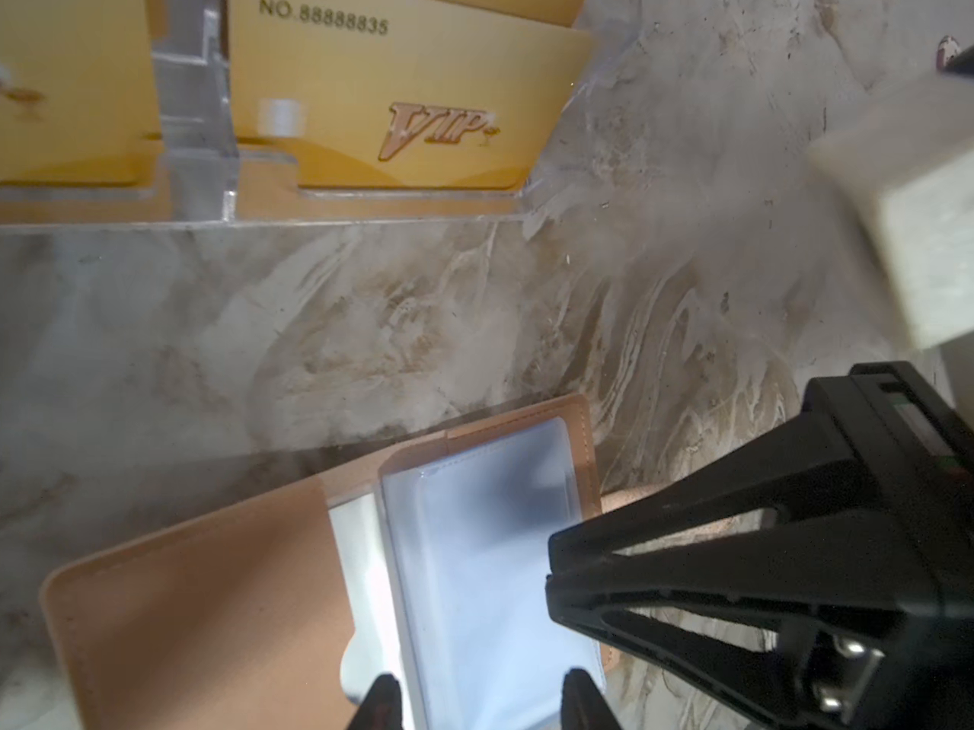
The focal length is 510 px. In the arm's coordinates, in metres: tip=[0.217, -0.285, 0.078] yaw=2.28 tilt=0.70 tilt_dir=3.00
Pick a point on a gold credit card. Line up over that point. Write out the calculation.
Gold credit card: at (407, 90)
Going straight down, the gripper lands at: (356, 598)
Error right in the picture: about 0.002 m
Error up in the picture: about 0.121 m
Picture right, in the arm's axes = (cos(yaw), sin(yaw)) = (cos(2.28), sin(2.28)) = (-0.651, 0.759)
Picture up, in the arm's axes = (-sin(yaw), cos(yaw)) = (-0.759, -0.651)
Move = error right * picture right + error up * picture up = 0.002 * (-0.651, 0.759) + 0.121 * (-0.759, -0.651) = (-0.093, -0.077) m
Target = tip + move = (0.217, -0.285) + (-0.093, -0.077) = (0.124, -0.362) m
Length of the move = sqrt((-0.093)^2 + (-0.077)^2) = 0.121 m
Lined up before moving (within 0.02 m)? 0.121 >= 0.02, so no
